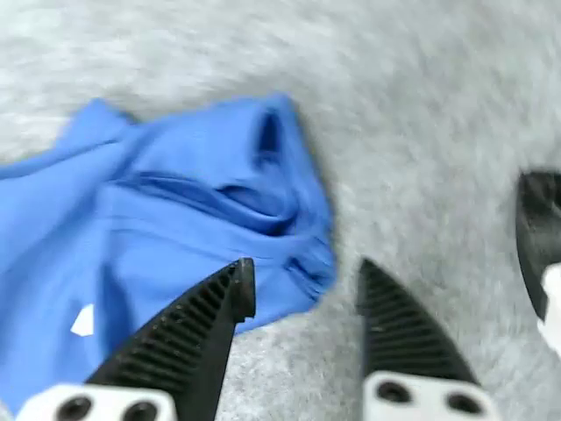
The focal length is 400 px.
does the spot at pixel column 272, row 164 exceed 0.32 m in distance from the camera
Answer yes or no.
No.
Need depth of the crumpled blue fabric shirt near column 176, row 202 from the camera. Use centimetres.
Maybe 20.2 cm.
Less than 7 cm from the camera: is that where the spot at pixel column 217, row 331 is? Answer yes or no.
No.
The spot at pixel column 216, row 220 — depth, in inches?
Around 8.0 in.
